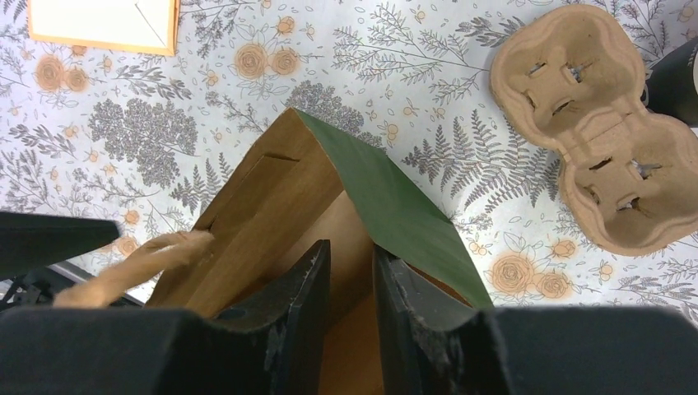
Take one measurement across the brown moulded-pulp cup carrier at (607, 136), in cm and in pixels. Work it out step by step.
Actual span ≈ 21.5 cm
Edges: (532, 23), (676, 240)
Span in pixels = √((676 - 532)² + (240 - 23)²) = 260 px
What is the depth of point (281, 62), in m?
0.39
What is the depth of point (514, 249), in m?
0.37
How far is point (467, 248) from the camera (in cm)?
37.5
